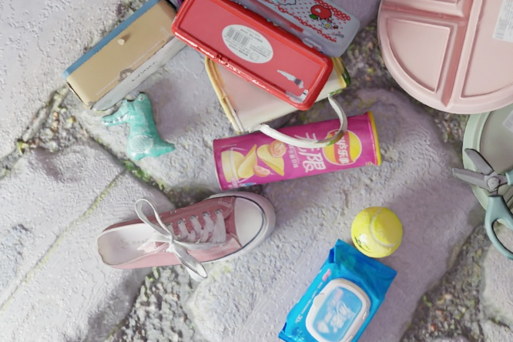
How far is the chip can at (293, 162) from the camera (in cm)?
91.8
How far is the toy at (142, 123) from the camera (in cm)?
95.2
